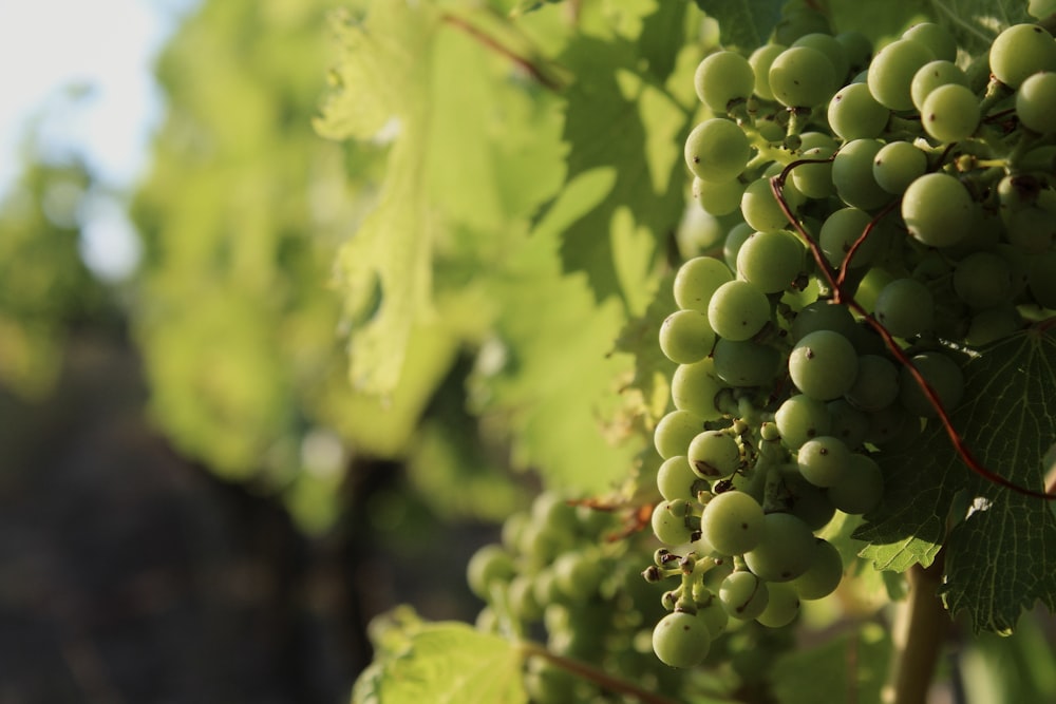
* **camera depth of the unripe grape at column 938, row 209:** 10.6 inches
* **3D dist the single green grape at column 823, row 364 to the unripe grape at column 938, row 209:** 1.3 inches
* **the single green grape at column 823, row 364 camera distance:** 10.8 inches
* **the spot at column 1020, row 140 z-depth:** 10.7 inches
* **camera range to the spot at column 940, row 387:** 11.3 inches
